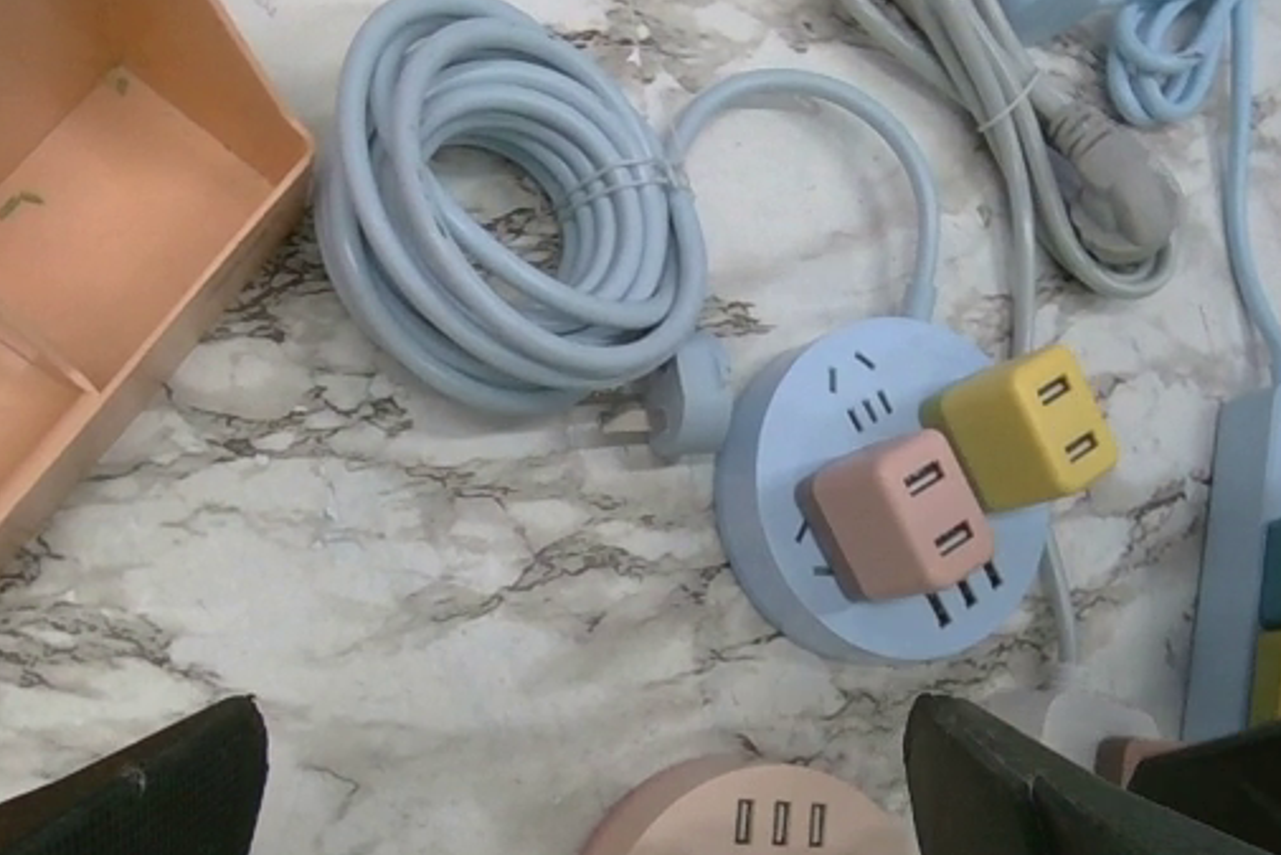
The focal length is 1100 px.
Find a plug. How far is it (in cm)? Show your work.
Location: (1020, 417)
Endpoints: (990, 367), (1051, 499)
Size in the image = √((1051 - 990)² + (499 - 367)²) = 145 px
Physical size ≈ 4.1 cm
Depth = focal length × physical size / size in the image = 1100 × 4.1 / 145 = 31.1 cm
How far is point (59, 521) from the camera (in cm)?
28.2
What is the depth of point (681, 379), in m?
0.311
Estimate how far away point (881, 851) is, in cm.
32.9
